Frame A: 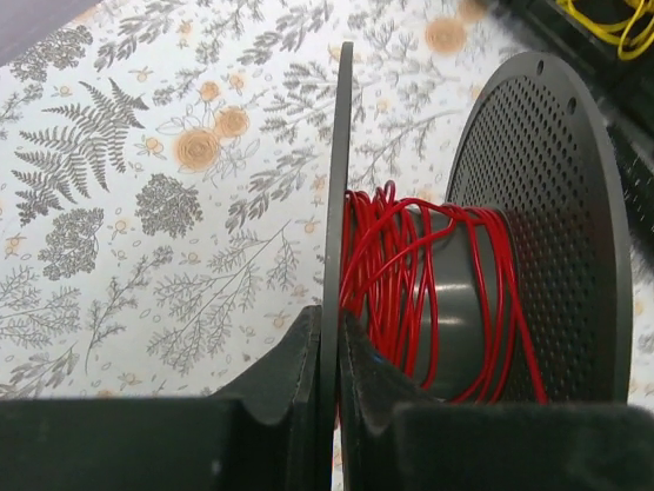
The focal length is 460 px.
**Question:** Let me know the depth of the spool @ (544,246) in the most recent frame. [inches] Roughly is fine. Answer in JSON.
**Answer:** {"estimate_in": 5}

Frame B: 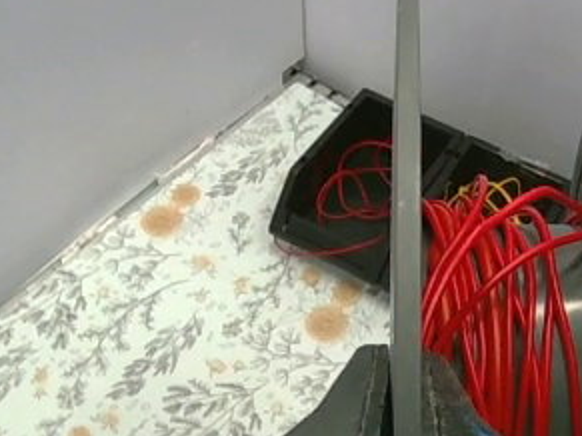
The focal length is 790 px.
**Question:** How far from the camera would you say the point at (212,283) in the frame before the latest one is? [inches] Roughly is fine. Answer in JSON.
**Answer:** {"estimate_in": 16}

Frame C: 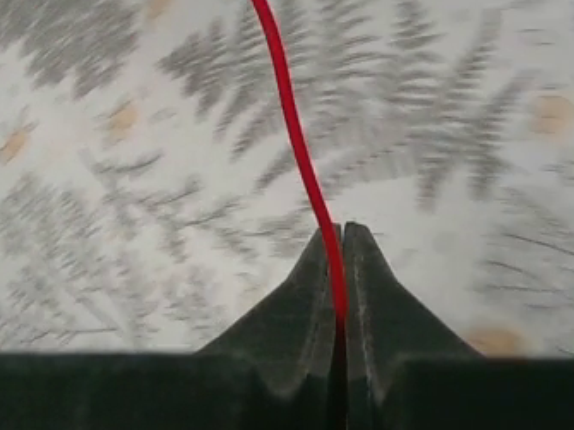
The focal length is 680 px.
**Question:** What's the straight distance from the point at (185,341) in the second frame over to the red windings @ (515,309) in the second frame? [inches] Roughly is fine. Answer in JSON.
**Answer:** {"estimate_in": 24}

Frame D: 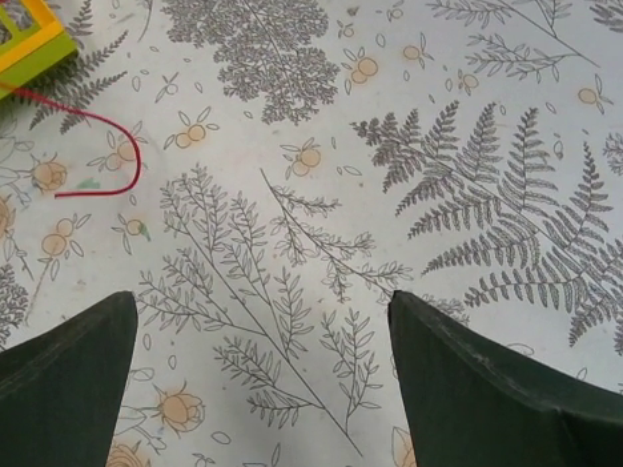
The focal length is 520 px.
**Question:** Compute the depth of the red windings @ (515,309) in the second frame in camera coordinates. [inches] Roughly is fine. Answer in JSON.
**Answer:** {"estimate_in": 6}

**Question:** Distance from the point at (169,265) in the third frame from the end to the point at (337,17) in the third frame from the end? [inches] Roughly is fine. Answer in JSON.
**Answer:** {"estimate_in": 14}

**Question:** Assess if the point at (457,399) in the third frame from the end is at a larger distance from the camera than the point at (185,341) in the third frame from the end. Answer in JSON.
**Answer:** {"estimate": false}

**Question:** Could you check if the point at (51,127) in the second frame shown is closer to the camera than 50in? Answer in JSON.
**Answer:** {"estimate": true}

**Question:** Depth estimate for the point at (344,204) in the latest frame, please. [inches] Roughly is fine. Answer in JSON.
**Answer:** {"estimate_in": 10}

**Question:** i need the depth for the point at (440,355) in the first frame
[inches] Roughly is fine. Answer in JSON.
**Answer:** {"estimate_in": 6}

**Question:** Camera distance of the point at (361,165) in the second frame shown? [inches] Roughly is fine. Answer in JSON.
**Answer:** {"estimate_in": 33}

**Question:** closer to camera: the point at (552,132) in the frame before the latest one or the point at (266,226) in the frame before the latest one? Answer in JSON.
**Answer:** {"estimate": "point at (552,132) in the frame before the latest one"}

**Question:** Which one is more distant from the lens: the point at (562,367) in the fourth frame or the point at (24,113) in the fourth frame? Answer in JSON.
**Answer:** {"estimate": "point at (24,113) in the fourth frame"}

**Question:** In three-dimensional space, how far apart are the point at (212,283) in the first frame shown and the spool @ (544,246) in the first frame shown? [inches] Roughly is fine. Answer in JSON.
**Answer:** {"estimate_in": 13}

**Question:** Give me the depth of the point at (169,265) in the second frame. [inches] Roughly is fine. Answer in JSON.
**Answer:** {"estimate_in": 31}

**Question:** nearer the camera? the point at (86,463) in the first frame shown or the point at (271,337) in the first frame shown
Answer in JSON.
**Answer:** {"estimate": "point at (86,463) in the first frame shown"}

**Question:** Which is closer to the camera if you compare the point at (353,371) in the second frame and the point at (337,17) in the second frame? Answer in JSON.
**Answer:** {"estimate": "point at (353,371) in the second frame"}

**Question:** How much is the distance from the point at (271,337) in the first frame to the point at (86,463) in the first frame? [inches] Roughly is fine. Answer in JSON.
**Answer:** {"estimate_in": 15}

